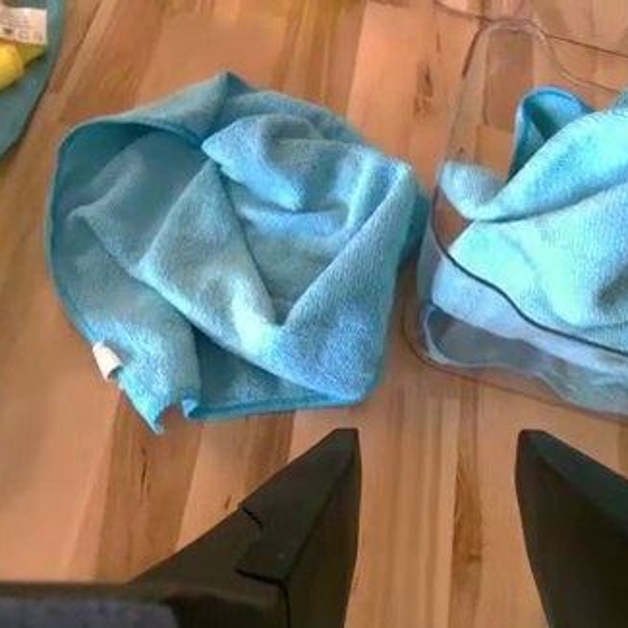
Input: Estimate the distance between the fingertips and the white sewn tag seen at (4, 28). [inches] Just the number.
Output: 15.3
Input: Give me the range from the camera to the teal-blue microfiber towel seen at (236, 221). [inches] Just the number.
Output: 13.6
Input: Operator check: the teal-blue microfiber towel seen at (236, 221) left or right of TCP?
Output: left
